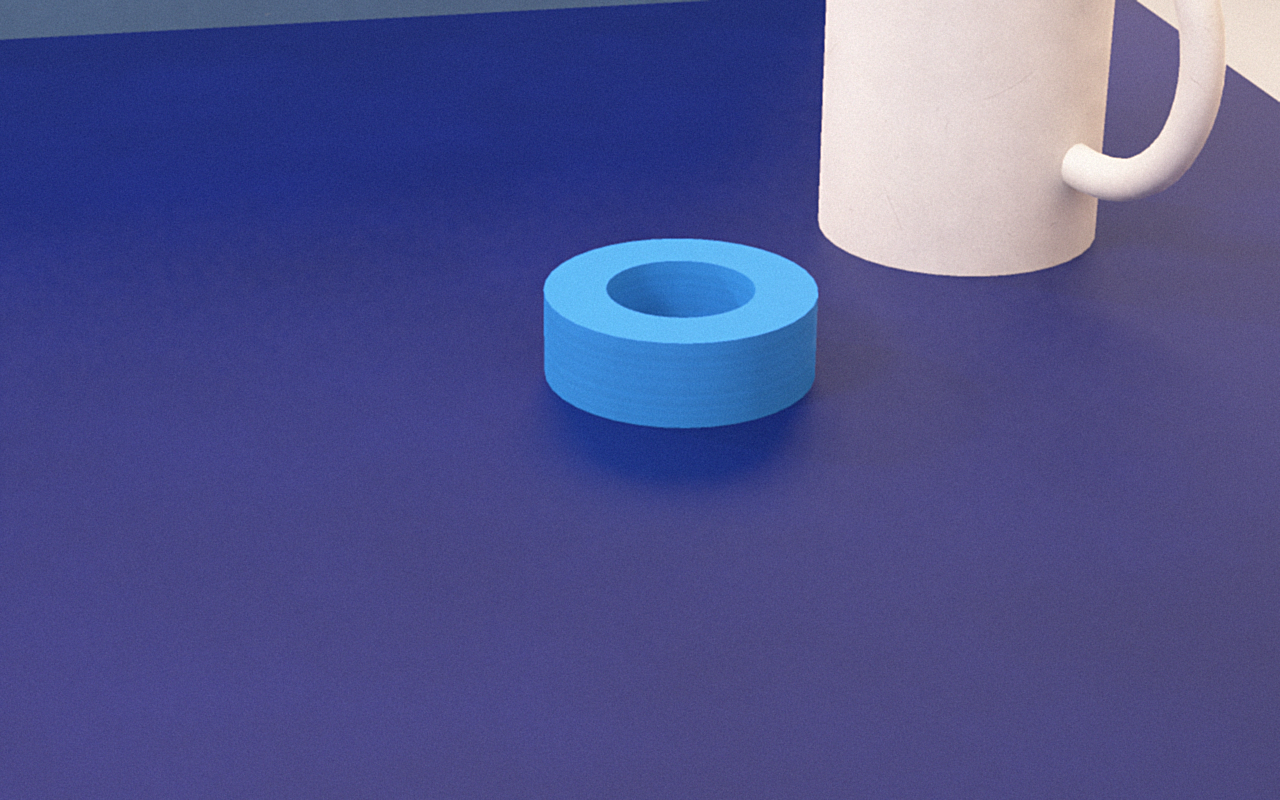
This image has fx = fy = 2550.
> Does the camera see point (18, 756) at a greater distance than point (680, 224)? Yes or no?
No
> Does the camera see point (1146, 121) at a greater distance than point (976, 1)? Yes or no?
Yes
> Estimate the camera's range to point (1077, 233). A rough figure will do.
61 centimeters
